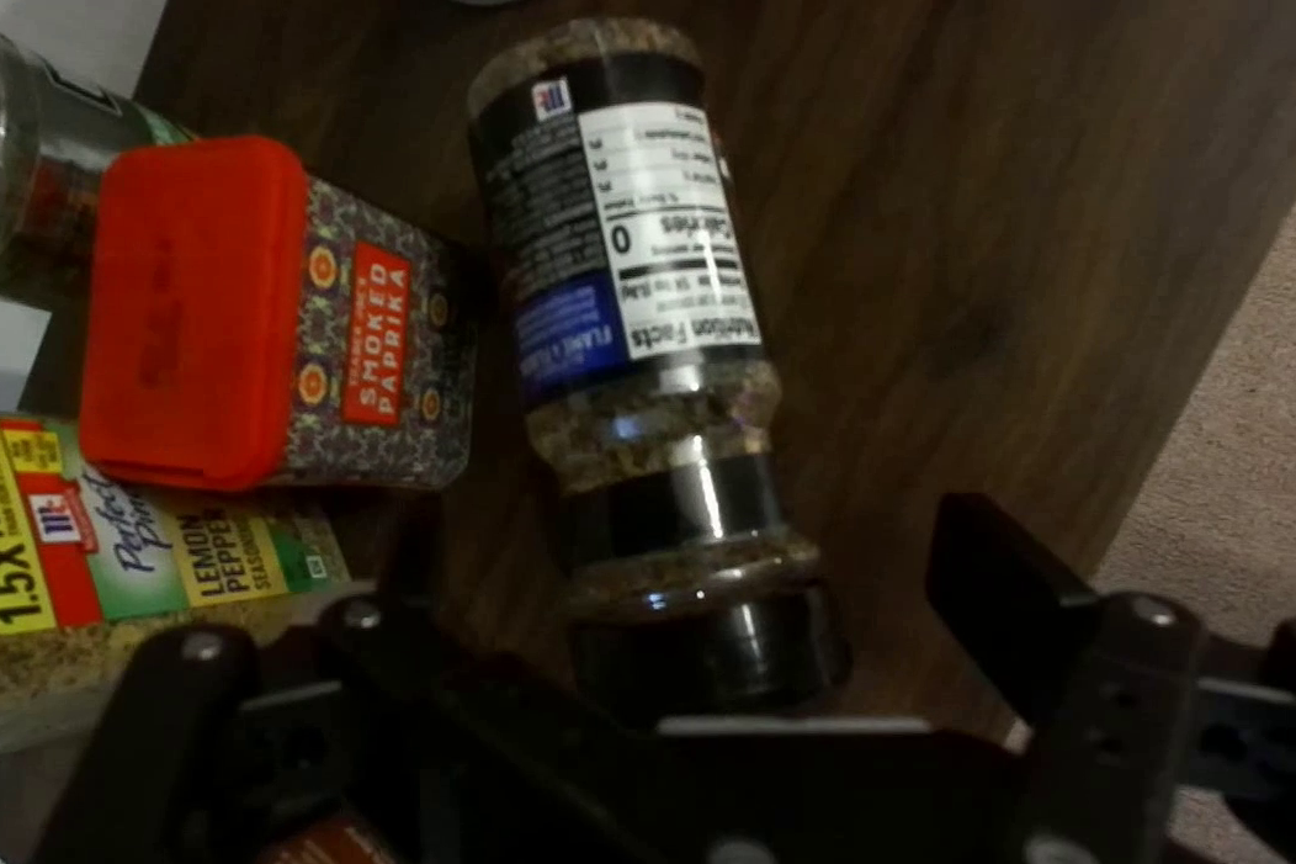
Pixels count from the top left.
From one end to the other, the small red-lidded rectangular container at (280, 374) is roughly 8.5 cm.
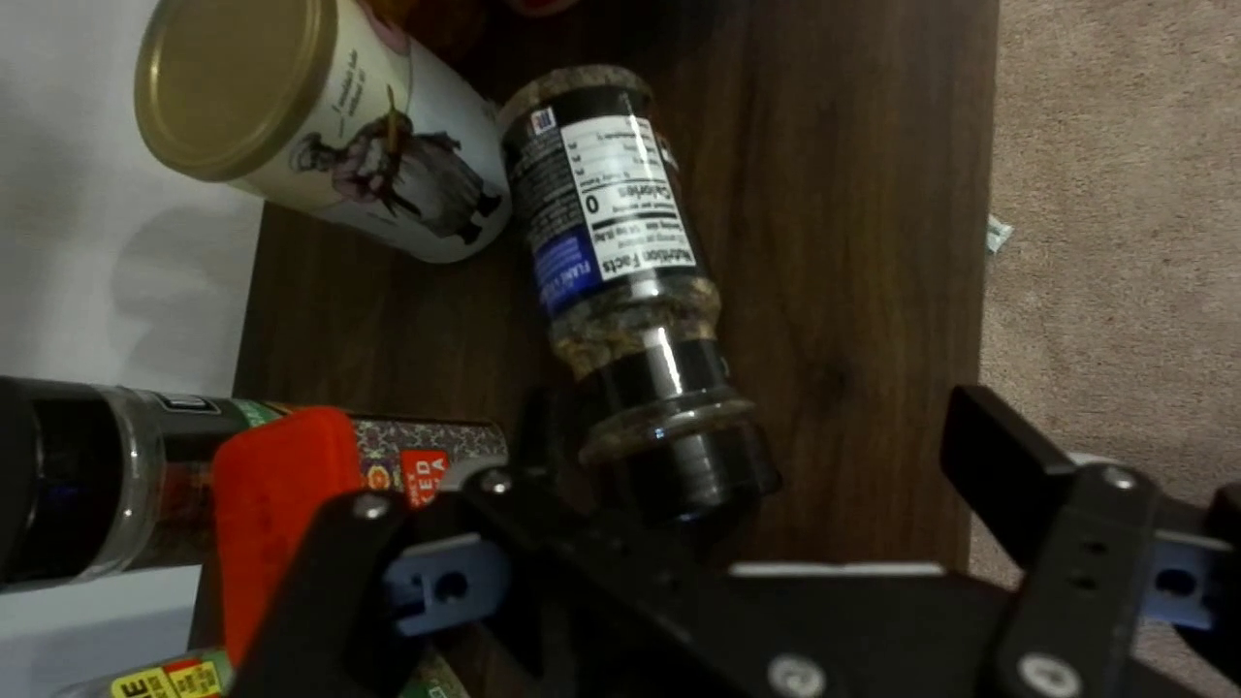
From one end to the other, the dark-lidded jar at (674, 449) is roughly 13.0 cm.
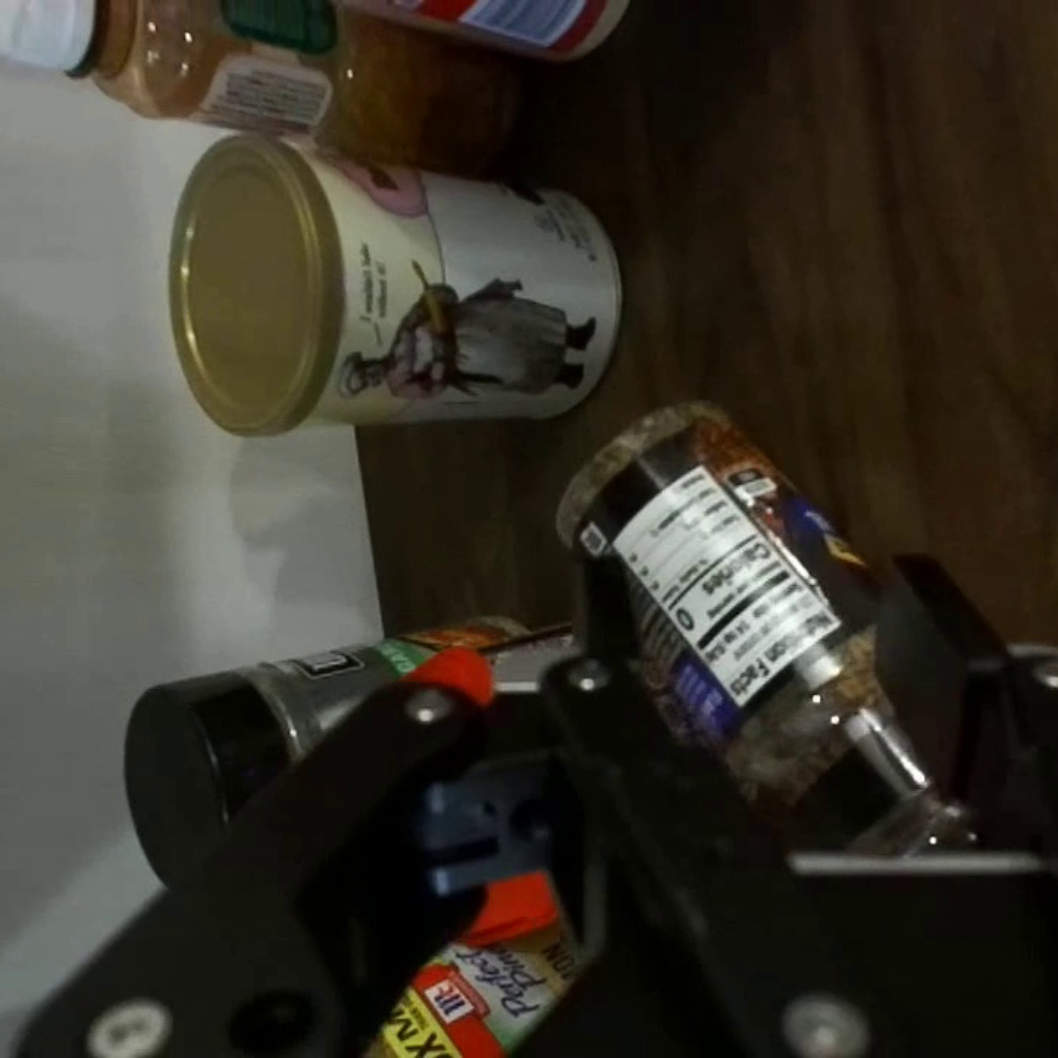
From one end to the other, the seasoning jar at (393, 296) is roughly 11.7 cm.
